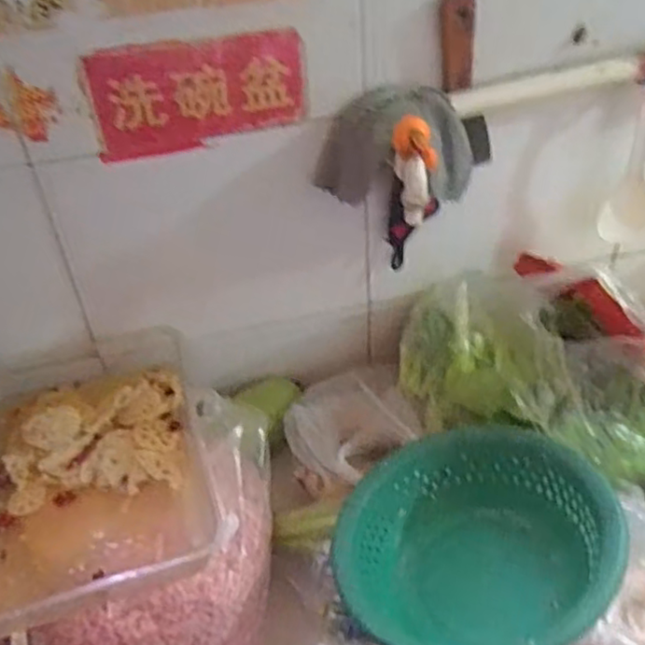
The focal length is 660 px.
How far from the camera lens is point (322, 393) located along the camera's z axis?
2.555ft

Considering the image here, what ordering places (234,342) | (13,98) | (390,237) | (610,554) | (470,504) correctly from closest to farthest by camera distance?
(610,554), (13,98), (470,504), (390,237), (234,342)

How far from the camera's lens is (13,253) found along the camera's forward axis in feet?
3.184

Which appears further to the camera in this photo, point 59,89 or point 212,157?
point 212,157

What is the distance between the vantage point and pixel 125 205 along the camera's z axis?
0.668 meters

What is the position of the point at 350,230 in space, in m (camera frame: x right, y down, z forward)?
(0.032, -0.107, 0.757)

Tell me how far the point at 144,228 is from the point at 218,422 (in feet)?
0.733

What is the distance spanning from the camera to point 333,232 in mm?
761

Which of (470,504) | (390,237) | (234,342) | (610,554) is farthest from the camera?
(234,342)

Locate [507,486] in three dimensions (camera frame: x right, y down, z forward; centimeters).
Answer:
(17.6, 15.6, 64.3)

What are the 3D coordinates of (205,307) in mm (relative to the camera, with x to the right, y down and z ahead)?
(-144, -19, 804)

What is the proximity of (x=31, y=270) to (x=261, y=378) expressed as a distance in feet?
1.383

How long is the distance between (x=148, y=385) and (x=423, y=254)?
1.190ft

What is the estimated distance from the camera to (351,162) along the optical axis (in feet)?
2.082

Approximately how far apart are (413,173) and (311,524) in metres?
0.376

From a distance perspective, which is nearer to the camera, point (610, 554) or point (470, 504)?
point (610, 554)

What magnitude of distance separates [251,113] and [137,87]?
4.36 inches

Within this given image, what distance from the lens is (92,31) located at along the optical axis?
55.7cm

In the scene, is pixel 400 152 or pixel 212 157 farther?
pixel 212 157

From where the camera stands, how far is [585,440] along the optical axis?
657 mm

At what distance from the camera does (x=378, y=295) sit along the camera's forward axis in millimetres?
824

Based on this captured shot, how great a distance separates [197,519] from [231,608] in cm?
8.2

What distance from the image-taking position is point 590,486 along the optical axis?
1.866 feet
